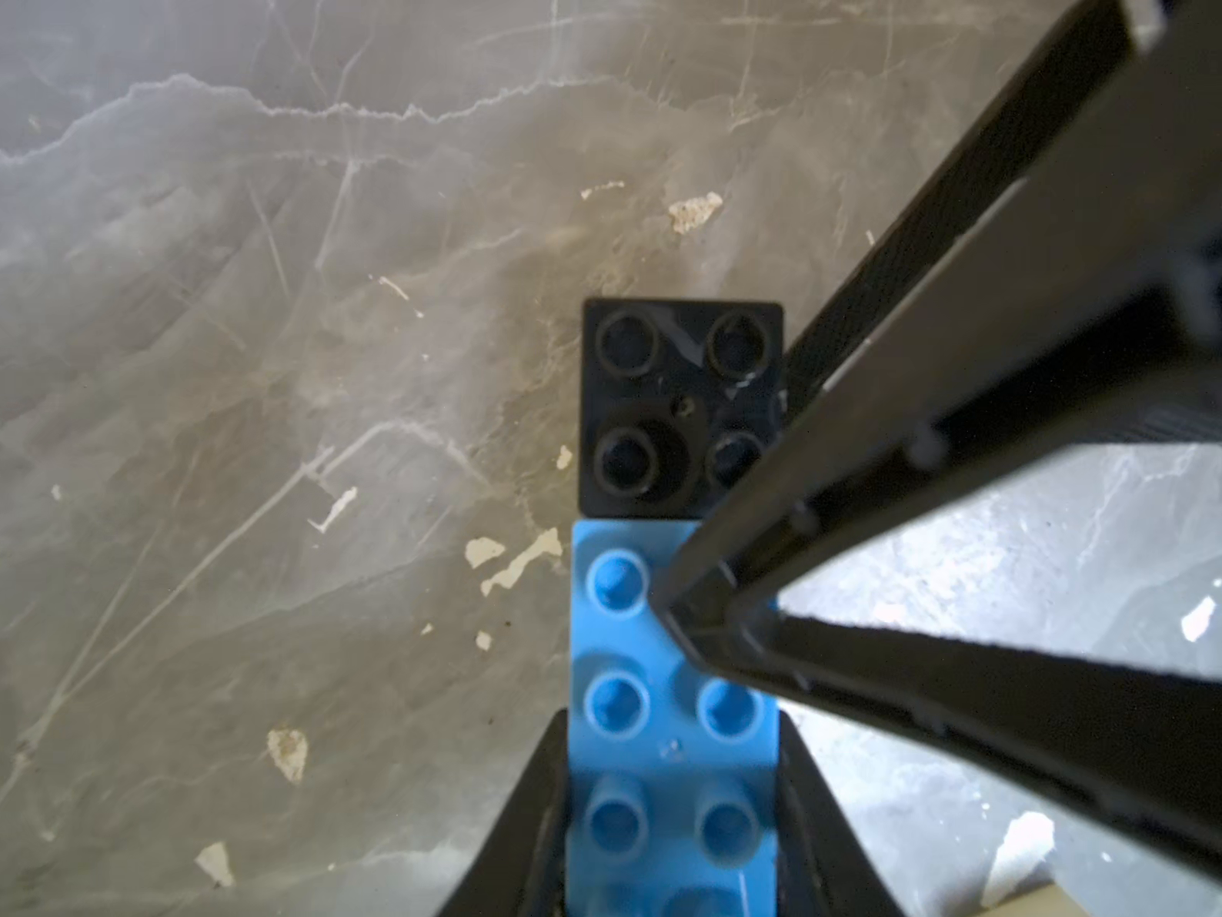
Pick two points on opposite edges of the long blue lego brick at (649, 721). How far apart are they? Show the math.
True size ≈ 3.1 cm
Edges: (569, 721), (777, 723)
Size in pixels = √((777 - 569)² + (723 - 721)²) = 208 px
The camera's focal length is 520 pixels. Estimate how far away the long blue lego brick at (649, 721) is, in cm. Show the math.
Distance from the camera = focal length · true size / size in pixels = 520 · 3.1 / 208 = 7.8 cm
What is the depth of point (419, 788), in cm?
12.9
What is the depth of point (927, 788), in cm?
13.4
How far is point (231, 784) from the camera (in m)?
0.128
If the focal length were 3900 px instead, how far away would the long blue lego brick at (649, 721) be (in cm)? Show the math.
Distance from the camera = focal length · true size / size in pixels = 3900 · 3.1 / 208 = 58.1 cm
